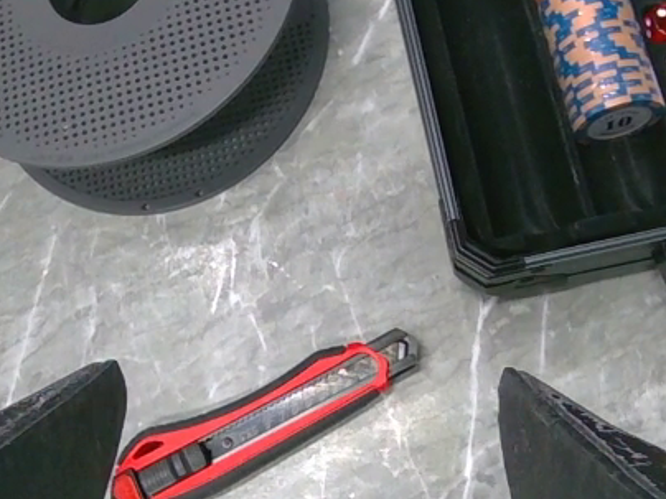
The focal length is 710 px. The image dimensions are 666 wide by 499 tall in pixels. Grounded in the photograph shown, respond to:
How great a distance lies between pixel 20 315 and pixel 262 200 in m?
0.144

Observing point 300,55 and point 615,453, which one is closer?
point 615,453

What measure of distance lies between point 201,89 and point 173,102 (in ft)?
0.045

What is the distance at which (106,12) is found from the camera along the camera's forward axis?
368 mm

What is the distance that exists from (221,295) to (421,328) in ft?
0.333

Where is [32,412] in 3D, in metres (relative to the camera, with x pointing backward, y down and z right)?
(-0.110, 0.026, -0.047)

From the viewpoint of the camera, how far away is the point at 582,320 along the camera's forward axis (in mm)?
324

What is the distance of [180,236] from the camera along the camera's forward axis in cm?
37.3

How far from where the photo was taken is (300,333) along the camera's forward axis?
13.65 inches

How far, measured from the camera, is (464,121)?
0.324 metres

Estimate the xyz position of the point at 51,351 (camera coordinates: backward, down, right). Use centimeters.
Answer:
(-36.8, 5.3, -14.6)

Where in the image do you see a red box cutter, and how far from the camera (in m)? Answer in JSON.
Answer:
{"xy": [264, 422], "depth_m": 0.323}

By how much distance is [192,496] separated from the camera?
32.3cm

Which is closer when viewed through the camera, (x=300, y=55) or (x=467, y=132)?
(x=467, y=132)

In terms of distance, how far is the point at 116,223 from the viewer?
38.2 cm

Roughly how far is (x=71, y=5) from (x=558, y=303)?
281 millimetres

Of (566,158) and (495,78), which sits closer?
(566,158)

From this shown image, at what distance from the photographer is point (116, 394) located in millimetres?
144
